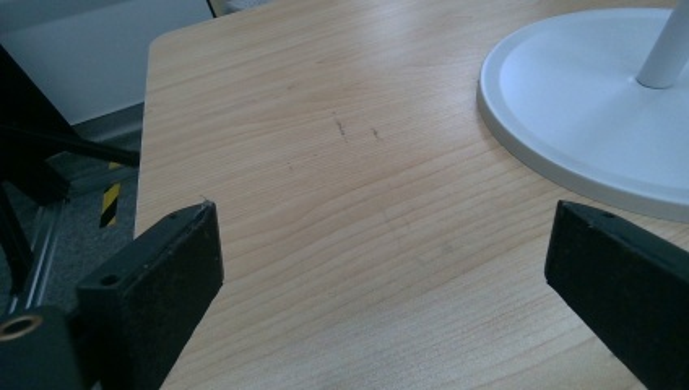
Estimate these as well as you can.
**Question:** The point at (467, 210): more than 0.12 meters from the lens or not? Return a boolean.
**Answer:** true

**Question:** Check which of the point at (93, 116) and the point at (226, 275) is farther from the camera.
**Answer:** The point at (93, 116), I'd say.

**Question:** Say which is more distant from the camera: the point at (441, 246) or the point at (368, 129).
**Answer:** I think the point at (368, 129).

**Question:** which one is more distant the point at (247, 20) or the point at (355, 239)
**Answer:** It's the point at (247, 20).

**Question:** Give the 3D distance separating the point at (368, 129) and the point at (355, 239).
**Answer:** It's about 0.093 meters.

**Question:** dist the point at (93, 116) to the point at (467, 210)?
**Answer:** They're about 1.518 meters apart.

